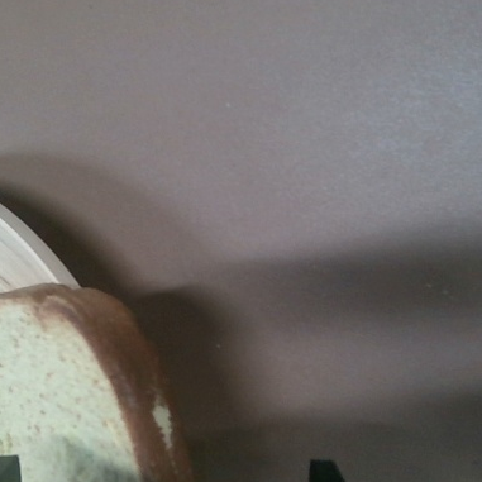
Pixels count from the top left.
Question: Moving right, would the gripper be retreating from the bread located at 62,381? (yes/no)
Answer: Yes.

Question: which way vertically in the image should the gripper go to back away from the bread located at 62,381, down or up?
Answer: down

